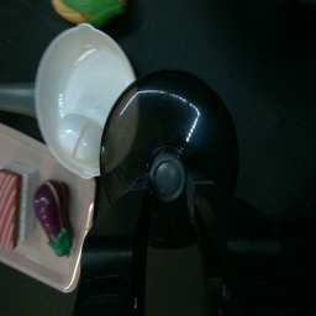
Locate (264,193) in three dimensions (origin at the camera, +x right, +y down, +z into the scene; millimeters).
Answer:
(152, 39, 276)

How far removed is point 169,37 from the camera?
0.865 feet

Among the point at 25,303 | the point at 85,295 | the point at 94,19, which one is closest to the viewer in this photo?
the point at 85,295

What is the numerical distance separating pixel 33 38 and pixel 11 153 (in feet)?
0.464

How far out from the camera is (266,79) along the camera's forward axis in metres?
0.257

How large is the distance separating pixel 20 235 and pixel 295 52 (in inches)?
17.35

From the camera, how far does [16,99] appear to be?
278 millimetres

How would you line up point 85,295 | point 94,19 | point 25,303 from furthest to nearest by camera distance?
point 25,303
point 94,19
point 85,295

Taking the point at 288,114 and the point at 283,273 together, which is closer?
the point at 283,273

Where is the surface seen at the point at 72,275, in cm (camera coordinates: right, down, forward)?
(-14.4, 14.8, 31.9)

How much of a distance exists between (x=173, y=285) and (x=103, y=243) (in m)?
0.270

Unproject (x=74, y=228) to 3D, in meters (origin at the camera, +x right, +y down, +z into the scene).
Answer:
(-0.137, 0.088, 0.313)

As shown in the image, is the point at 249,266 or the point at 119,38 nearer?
the point at 249,266

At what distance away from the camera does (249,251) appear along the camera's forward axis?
2.78 inches

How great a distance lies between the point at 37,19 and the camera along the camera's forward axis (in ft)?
0.926

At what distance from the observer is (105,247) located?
7.1 centimetres

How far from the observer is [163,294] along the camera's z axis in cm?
31.0

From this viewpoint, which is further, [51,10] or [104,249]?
[51,10]

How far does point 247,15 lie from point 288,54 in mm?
66

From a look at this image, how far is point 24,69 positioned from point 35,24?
2.12 inches

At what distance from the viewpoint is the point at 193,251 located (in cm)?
29.3

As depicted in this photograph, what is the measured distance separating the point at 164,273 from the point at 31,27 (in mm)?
345

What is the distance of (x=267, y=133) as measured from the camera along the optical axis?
0.871 feet
